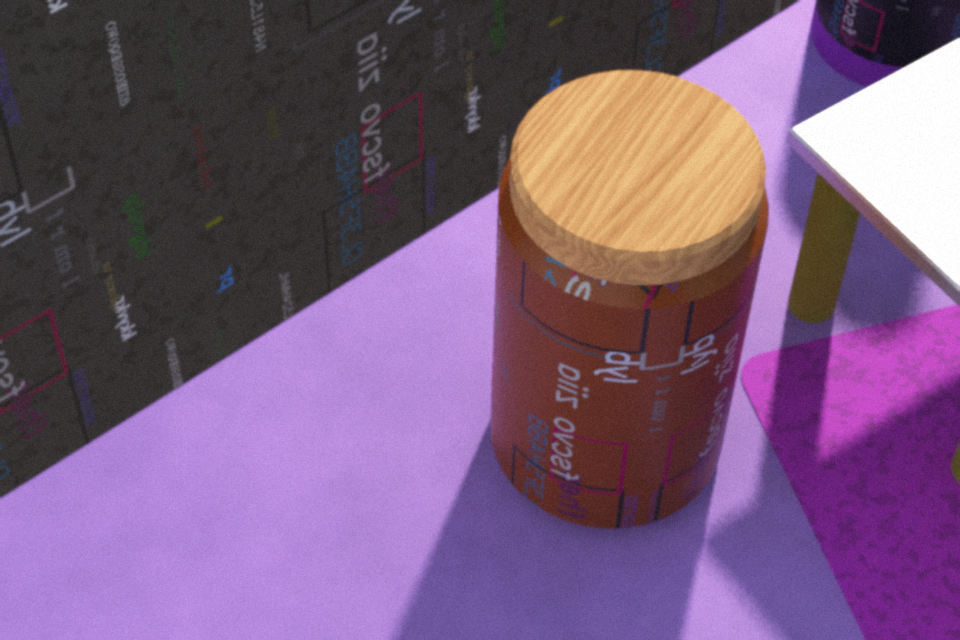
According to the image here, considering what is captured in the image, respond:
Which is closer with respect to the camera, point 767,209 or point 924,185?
point 767,209

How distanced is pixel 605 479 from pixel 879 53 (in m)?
0.247

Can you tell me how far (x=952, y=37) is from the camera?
77.9 centimetres

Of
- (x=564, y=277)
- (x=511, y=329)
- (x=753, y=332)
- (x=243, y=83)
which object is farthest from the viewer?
(x=243, y=83)

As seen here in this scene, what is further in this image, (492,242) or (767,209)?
(492,242)

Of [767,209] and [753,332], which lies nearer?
[767,209]

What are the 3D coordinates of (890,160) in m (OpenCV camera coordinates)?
(0.136, -0.053, 0.642)

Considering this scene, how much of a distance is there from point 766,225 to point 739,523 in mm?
133

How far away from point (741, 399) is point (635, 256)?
0.547 feet

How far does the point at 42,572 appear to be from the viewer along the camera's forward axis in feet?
2.156

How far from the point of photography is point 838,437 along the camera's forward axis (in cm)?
69.5

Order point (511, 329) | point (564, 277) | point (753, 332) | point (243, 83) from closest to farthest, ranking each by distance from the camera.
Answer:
1. point (564, 277)
2. point (511, 329)
3. point (753, 332)
4. point (243, 83)

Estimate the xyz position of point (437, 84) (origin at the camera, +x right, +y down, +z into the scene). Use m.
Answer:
(-0.023, -0.126, 1.038)

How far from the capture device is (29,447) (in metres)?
1.003

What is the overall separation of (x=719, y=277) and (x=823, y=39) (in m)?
0.266

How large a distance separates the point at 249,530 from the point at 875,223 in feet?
0.773

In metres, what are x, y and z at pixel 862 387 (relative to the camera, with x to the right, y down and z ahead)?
(0.140, 0.025, 0.708)

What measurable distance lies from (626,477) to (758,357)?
102 millimetres

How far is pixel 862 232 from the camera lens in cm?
75.4

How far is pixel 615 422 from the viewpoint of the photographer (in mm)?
613

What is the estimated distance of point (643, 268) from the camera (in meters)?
0.556

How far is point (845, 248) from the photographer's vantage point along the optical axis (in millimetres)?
693

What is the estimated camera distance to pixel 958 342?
0.721m
